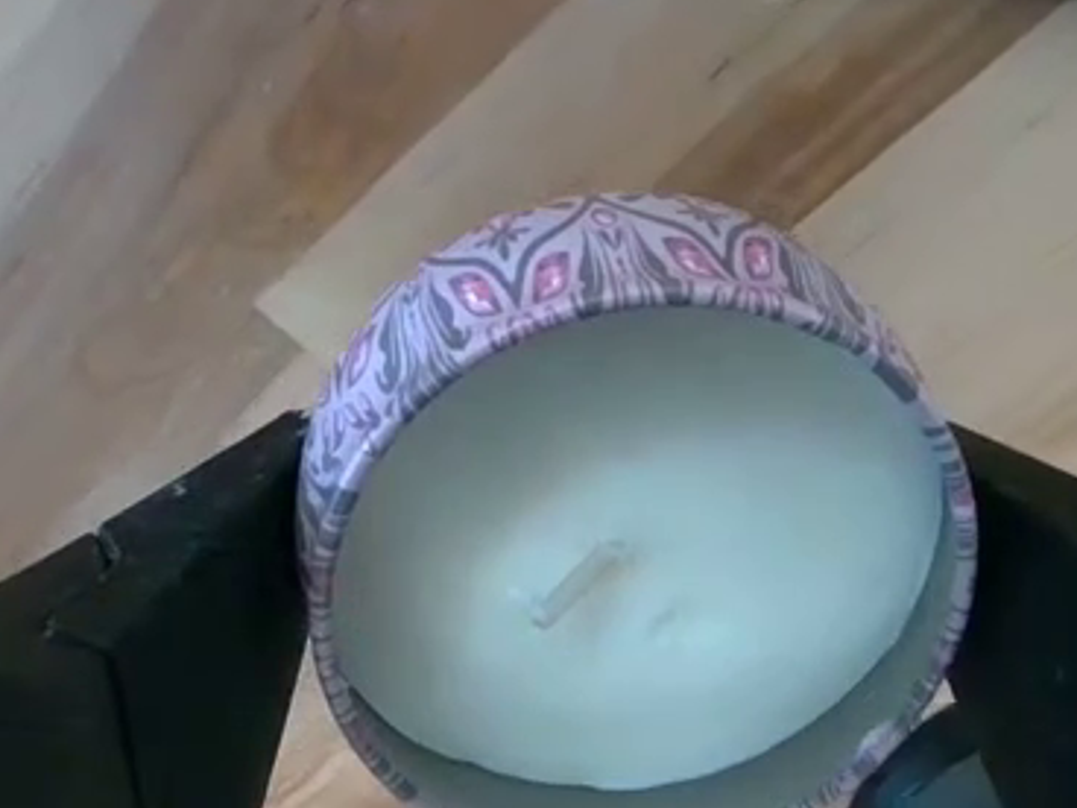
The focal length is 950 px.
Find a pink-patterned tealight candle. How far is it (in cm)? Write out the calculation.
Pixel: (630, 528)
Opposite edges: (297, 506), (973, 506)
Apparent size = 973 - 297 = 676 px
Physical size ≈ 5.9 cm
Depth = focal length · physical size / apparent size = 950 · 5.9 / 676 = 8.3 cm
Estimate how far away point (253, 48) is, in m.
0.12
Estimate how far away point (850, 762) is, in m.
0.09
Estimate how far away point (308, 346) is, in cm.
13.7
